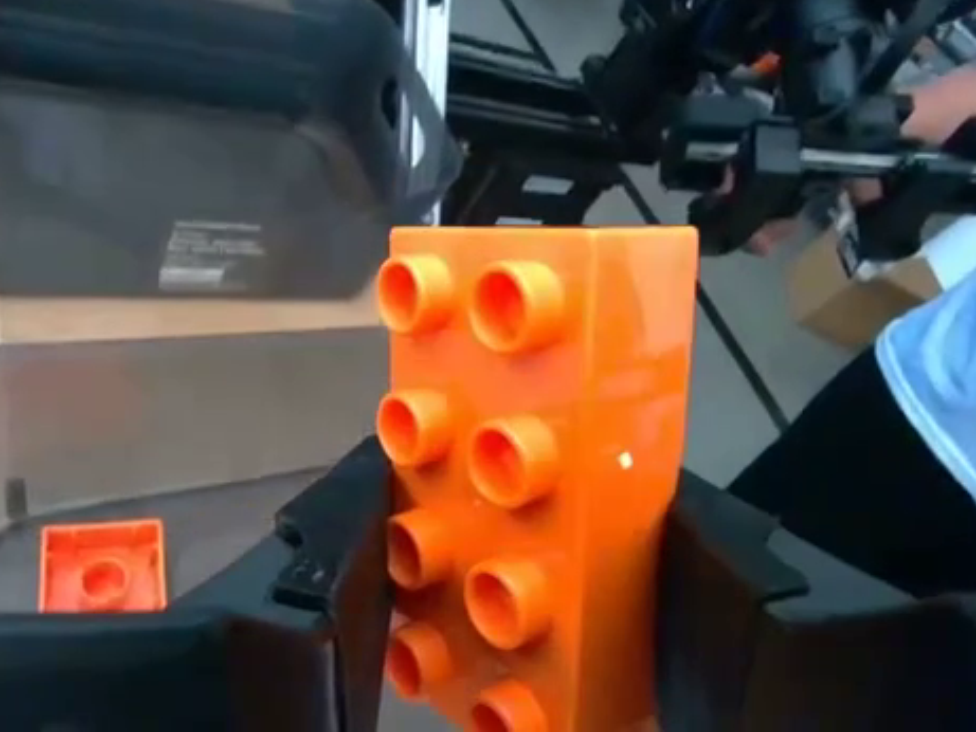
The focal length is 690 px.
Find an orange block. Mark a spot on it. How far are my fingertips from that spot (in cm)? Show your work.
Where the fingertips would meet: pixel (499, 477), depth ≈ 11.0 cm
Orange block: pixel (536, 316), depth ≈ 7.3 cm
Forward = object depth - fingertip depth = 7.3 - 11.0 = -3.7 cm
Right of the fingertips ≈ 0.1 cm
Down from the fingertips ≈ -2.3 cm
Total distance = sqrt(forward^2 + right^2 + down^2) = sqrt((-3.7)^2 + 0.1^2 + (-2.3)^2) = 4.4 cm
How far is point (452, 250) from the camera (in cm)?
8.4
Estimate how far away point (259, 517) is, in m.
0.247
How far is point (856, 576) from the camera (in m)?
0.064
